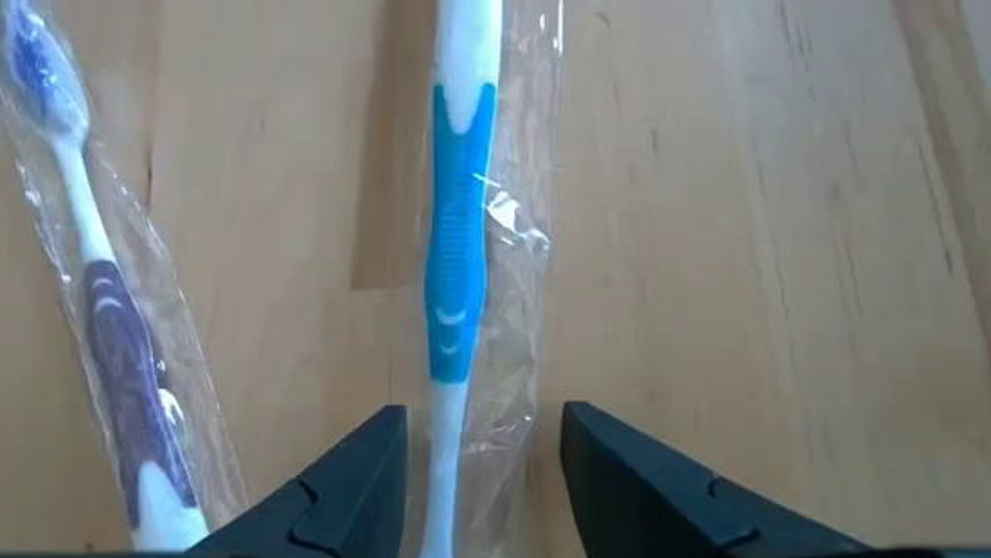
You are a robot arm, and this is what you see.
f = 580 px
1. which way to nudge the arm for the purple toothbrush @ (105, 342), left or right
My answer: left.
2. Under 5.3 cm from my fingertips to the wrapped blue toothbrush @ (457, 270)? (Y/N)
Y
